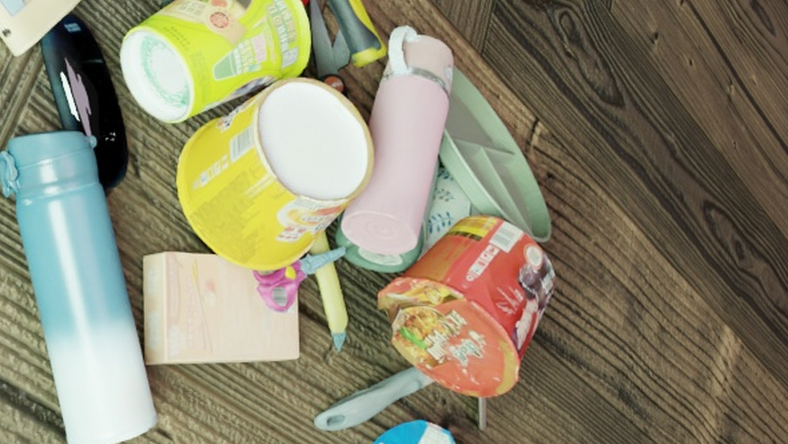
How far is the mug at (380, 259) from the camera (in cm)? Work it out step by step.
Opposite edges: (335, 244), (432, 204)
Actual size across the line of sight ≈ 9.8 cm
Apparent size = √((432 − 335)² + (244 − 204)²) = 105 px
Focal length ≈ 1230 px
Distance from the camera = focal length × actual size ÷ apparent size = 1230 × 9.8 ÷ 105 = 114.8 cm
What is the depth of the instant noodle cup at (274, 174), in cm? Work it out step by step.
Opposite edges: (201, 241), (346, 97)
Actual size across the line of sight ≈ 16.3 cm
Apparent size = √((346 − 201)² + (241 − 97)²) = 204 px
Distance from the camera = focal length × actual size ÷ apparent size = 1230 × 16.3 ÷ 204 = 98.3 cm
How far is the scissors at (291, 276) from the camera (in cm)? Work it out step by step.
Opposite edges: (256, 283), (345, 253)
Actual size across the line of sight ≈ 8.0 cm
Apparent size = √((345 − 256)² + (283 − 253)²) = 94 px
Distance from the camera = focal length × actual size ÷ apparent size = 1230 × 8.0 ÷ 94 = 104.7 cm
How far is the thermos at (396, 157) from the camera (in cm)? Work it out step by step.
Opposite edges: (431, 36), (370, 258)
Actual size across the line of sight ≈ 19.8 cm
Apparent size = √((431 − 370)² + (258 − 36)²) = 230 px
Distance from the camera = focal length × actual size ÷ apparent size = 1230 × 19.8 ÷ 230 = 105.9 cm
